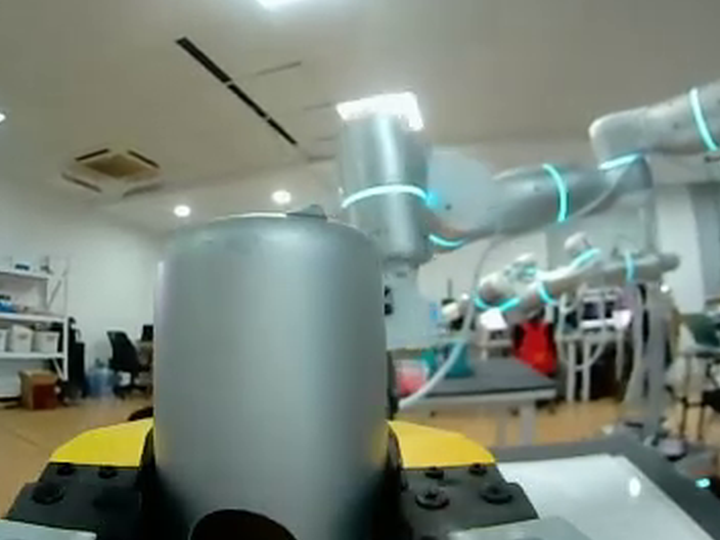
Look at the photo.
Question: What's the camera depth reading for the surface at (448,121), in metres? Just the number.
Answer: 3.5

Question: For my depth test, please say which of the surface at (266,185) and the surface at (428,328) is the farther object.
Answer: surface at (266,185)

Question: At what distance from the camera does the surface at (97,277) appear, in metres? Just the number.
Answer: 4.7

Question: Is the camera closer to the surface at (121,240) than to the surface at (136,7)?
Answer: No.

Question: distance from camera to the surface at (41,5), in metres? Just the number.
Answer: 1.5

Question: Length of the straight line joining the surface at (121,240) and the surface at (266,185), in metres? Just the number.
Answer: 2.2

